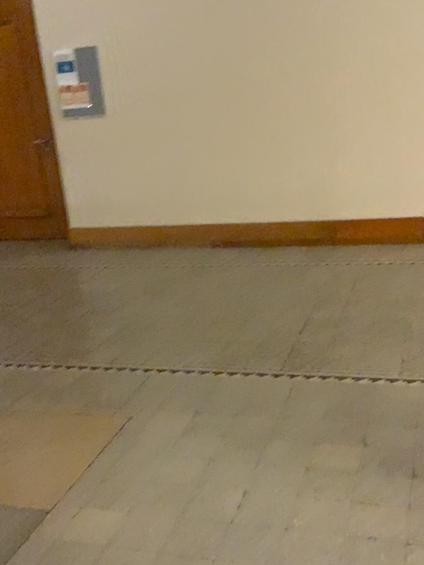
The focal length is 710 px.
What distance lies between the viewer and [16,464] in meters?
3.07

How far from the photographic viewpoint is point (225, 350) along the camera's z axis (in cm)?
410

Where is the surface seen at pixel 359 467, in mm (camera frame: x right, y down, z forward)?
(582, 729, 2802)

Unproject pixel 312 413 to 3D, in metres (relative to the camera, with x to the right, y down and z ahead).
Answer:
(0.46, 0.61, 3.28)

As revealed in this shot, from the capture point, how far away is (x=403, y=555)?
2287 mm

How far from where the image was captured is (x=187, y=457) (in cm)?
301

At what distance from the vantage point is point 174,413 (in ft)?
11.2

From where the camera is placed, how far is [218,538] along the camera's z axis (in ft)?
8.03

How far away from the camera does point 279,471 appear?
9.31 ft

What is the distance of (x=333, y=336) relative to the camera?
4.14 metres

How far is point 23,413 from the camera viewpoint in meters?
3.58
